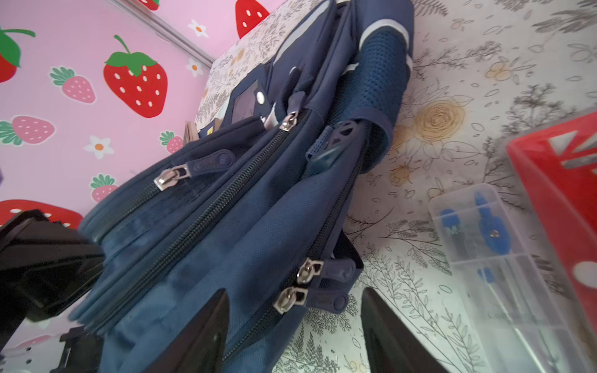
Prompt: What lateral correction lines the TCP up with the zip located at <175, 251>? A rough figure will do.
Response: left by 8 cm

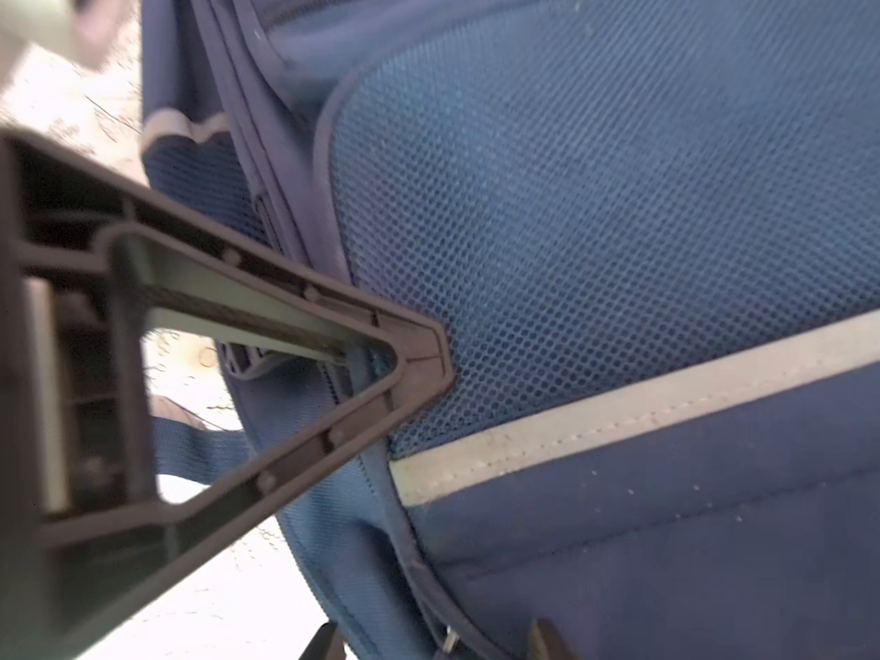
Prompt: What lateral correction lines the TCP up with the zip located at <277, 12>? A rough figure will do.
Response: left by 4 cm

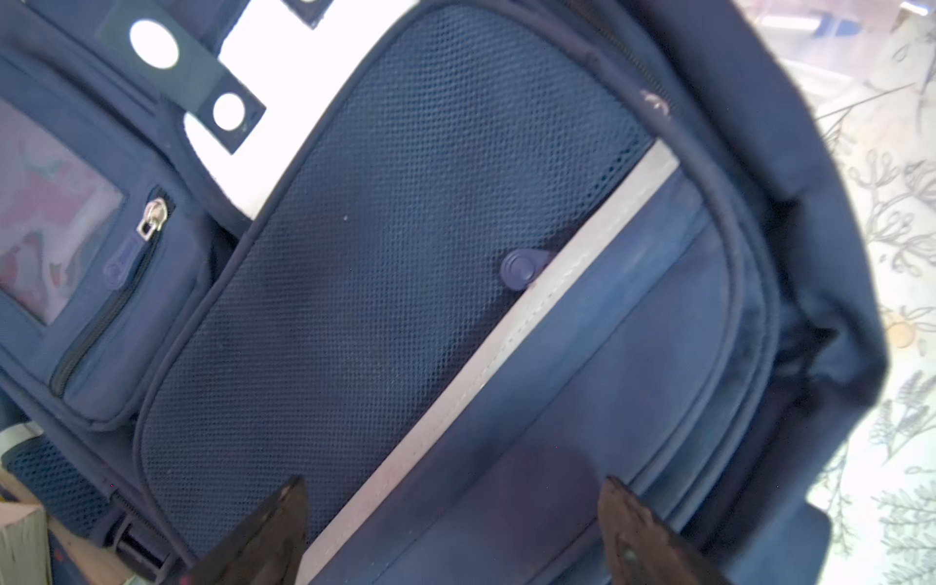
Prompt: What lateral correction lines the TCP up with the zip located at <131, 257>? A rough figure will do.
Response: left by 13 cm

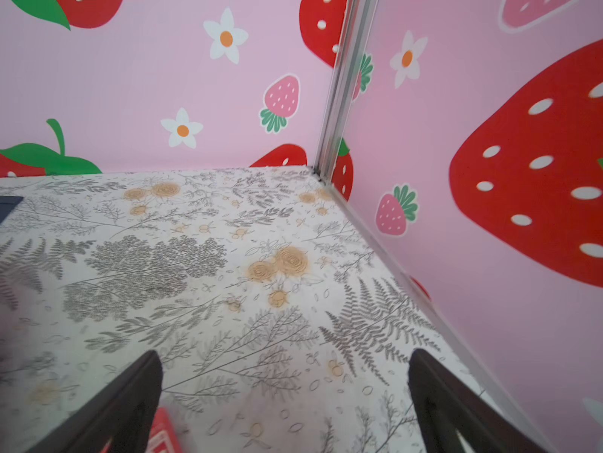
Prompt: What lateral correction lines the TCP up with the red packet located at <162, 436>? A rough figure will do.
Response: left by 8 cm

